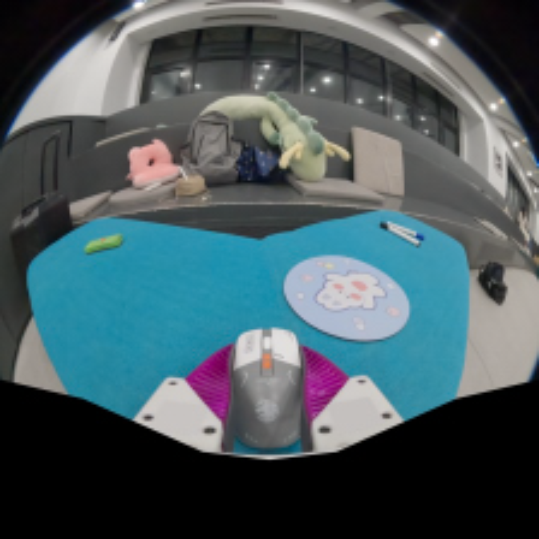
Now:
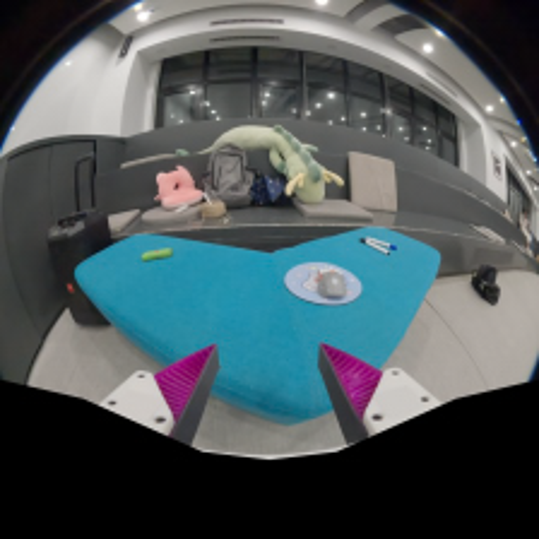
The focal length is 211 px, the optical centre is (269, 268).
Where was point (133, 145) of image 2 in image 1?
[113, 123]
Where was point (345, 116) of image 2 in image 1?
[343, 98]
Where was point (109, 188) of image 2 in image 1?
[83, 170]
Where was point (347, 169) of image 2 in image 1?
[351, 146]
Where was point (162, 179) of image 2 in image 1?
[135, 154]
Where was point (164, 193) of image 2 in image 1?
[136, 170]
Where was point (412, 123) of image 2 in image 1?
[413, 112]
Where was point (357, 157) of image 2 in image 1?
[362, 133]
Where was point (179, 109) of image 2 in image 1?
[166, 87]
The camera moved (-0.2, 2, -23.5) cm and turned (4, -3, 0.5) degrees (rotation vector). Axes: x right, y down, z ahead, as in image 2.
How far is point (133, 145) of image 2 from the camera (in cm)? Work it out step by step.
In image 1: (113, 123)
Lens distortion: too large to triangulate
Depth by eye ≈ 155.5 cm
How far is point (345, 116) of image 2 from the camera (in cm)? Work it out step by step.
In image 1: (343, 98)
Lens distortion: too large to triangulate
Depth by eye ≈ 241.8 cm
